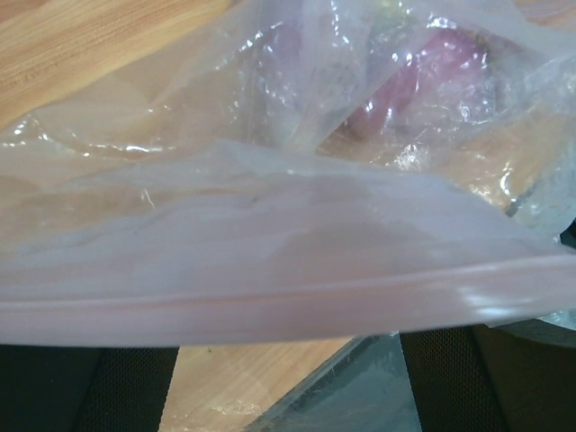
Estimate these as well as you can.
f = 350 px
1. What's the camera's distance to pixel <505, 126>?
26.6 cm
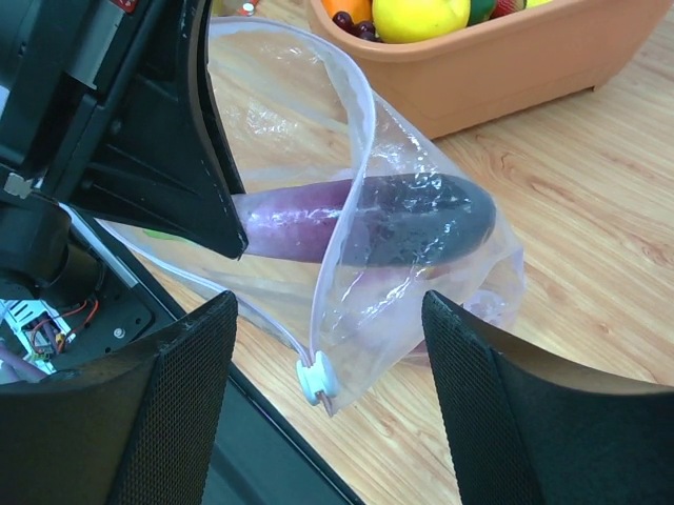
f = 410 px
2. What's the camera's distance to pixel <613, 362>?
36.4 cm
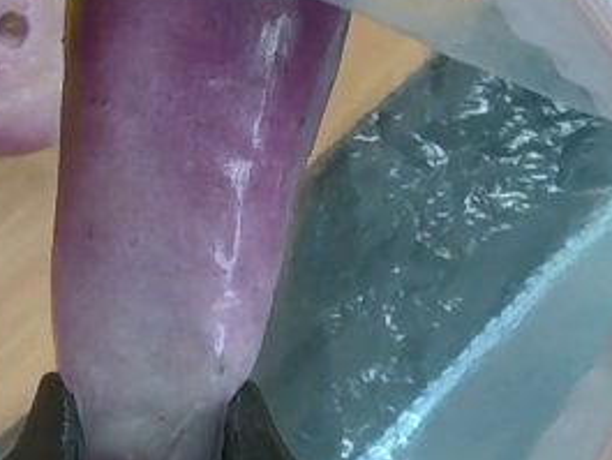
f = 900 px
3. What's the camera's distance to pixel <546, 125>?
47.4 cm
